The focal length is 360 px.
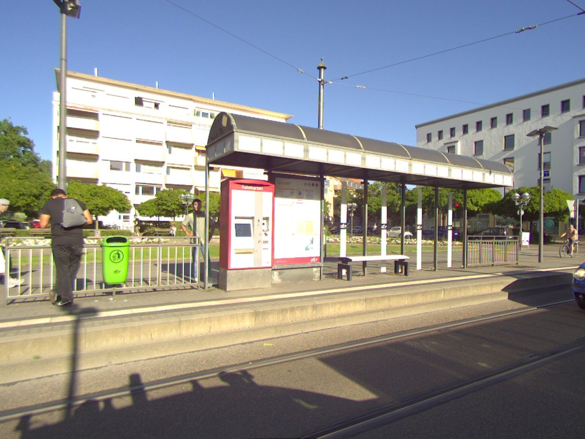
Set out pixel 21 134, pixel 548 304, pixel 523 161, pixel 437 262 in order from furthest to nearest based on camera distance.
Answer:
1. pixel 21 134
2. pixel 523 161
3. pixel 437 262
4. pixel 548 304

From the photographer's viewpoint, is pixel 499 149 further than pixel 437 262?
Yes

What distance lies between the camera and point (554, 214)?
40.0 metres

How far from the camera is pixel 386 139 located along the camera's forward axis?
7624 mm

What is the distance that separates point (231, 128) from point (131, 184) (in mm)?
45550

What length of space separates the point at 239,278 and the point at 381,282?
273 cm

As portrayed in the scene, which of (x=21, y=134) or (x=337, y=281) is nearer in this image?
(x=337, y=281)

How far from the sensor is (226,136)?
560 cm

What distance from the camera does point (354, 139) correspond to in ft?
22.5

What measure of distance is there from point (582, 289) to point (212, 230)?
280 inches

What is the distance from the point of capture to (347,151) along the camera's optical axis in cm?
664

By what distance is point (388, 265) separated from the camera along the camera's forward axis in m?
10.7

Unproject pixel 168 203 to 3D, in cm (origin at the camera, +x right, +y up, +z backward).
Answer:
(-1171, 145, -3386)

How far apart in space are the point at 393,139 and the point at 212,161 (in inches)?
150

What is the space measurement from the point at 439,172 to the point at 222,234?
4.97 meters

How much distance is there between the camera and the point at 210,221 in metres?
7.53

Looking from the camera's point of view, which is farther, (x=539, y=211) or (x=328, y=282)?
(x=539, y=211)

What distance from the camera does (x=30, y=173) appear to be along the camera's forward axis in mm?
28523

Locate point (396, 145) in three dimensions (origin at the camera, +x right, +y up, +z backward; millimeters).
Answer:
(2129, 1465, -7448)

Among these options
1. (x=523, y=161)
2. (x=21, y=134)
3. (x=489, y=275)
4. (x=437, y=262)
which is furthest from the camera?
(x=21, y=134)

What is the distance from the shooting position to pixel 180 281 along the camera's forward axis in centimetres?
732

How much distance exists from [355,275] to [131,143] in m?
45.3

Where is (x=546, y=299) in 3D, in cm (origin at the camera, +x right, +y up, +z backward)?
(529, -159, -754)
